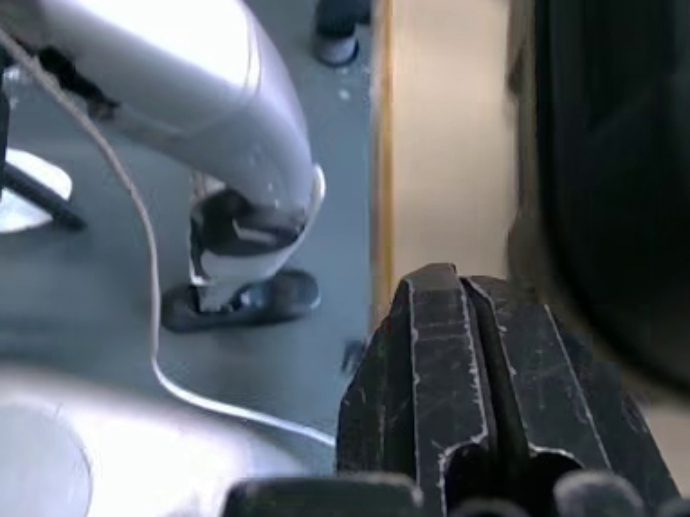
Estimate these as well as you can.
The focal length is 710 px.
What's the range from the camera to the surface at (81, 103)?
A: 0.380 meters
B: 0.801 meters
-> A
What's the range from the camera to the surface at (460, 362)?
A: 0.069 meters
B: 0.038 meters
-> A
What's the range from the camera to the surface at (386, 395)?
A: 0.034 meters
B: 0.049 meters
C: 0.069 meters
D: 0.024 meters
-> C
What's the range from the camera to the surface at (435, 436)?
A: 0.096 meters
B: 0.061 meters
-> B
